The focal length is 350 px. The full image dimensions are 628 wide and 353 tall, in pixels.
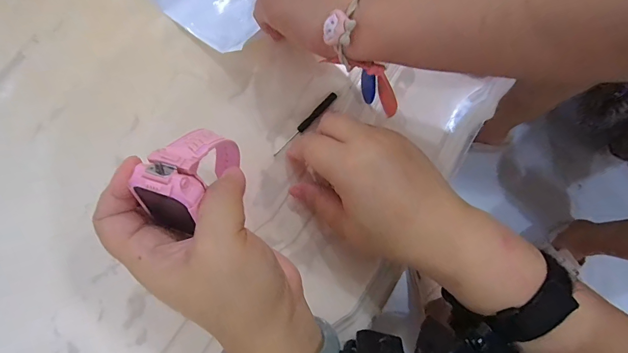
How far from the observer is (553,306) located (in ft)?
0.702

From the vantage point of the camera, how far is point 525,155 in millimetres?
821

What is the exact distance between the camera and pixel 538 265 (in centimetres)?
22.2

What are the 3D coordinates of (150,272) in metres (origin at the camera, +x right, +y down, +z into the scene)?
(-0.088, 0.051, 0.186)

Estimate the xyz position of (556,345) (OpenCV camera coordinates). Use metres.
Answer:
(0.156, 0.108, 0.224)

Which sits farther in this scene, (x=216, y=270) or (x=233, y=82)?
(x=233, y=82)

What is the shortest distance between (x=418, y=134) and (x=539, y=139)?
2.255ft

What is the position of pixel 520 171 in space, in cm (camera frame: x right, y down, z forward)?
(48.8, -1.3, 82.2)

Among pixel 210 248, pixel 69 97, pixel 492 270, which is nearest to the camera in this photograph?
pixel 210 248

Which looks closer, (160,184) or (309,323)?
(160,184)

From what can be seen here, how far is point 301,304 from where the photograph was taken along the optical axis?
8.22 inches

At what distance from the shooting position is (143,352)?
0.259m

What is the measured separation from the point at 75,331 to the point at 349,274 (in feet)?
0.697

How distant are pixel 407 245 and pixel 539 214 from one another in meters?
0.761

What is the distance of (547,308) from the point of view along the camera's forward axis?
0.215 metres

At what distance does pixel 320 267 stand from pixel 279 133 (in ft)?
0.381

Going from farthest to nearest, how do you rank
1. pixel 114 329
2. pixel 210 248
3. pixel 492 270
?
pixel 114 329, pixel 492 270, pixel 210 248

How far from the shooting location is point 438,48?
20.4cm

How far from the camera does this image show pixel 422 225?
0.215m

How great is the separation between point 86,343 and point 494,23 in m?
0.342

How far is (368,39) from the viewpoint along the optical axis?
0.219 metres

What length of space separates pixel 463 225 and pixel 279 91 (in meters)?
0.187

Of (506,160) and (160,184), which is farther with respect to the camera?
(506,160)
